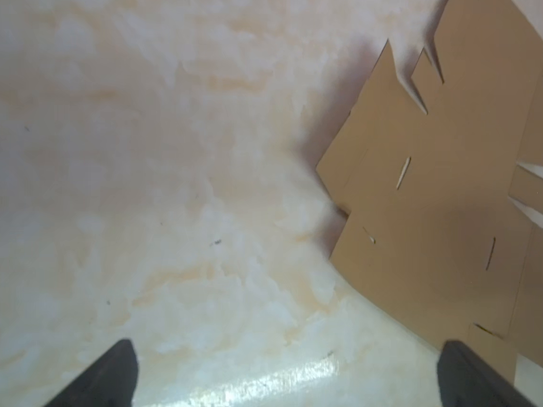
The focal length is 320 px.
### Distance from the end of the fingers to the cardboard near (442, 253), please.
29.3 centimetres

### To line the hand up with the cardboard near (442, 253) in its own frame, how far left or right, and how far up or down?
16.7 centimetres to the right and 13.0 centimetres down

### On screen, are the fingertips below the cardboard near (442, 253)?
yes

